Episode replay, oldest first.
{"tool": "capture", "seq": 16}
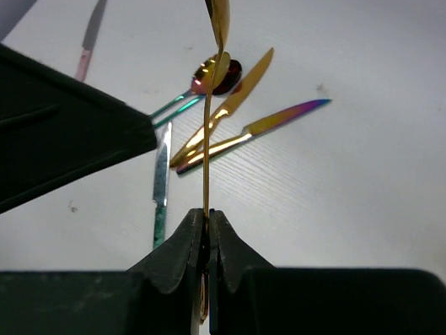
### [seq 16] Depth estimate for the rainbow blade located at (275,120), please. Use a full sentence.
The camera sees the rainbow blade located at (275,120) at a depth of 0.428 metres.

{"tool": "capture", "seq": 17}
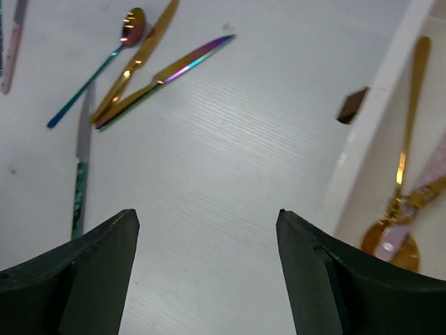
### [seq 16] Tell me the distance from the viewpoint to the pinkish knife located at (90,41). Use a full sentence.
Looking through the camera, the pinkish knife located at (90,41) is about 0.494 metres away.

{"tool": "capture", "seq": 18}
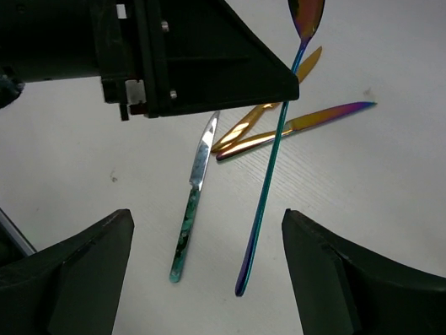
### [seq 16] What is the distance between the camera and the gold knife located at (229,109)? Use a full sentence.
The estimated depth of the gold knife located at (229,109) from the camera is 0.439 metres.

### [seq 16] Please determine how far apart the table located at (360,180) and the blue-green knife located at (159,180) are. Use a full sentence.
The estimated distance from the blue-green knife located at (159,180) to the table located at (360,180) is 0.241 metres.

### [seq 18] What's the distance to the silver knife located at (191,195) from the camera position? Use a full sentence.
The camera sees the silver knife located at (191,195) at a depth of 0.419 metres.

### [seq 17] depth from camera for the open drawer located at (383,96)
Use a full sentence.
The distance between the lens and the open drawer located at (383,96) is 0.224 metres.

